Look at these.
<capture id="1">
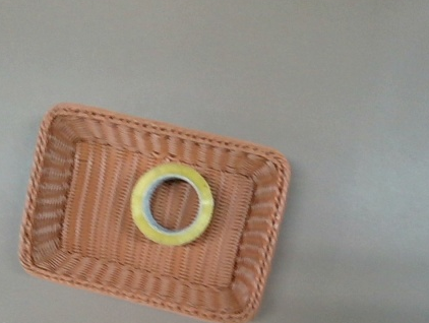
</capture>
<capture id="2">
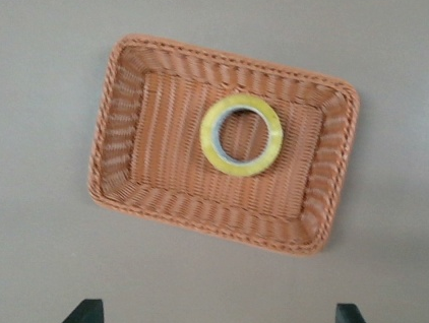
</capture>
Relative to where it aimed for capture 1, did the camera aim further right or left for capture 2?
Left.
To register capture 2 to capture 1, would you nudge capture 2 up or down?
Down.
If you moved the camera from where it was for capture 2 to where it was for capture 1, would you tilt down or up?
Up.
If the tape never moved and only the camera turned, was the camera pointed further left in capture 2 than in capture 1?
Yes.
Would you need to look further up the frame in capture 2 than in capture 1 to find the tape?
Yes.
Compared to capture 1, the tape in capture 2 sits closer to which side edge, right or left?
Right.
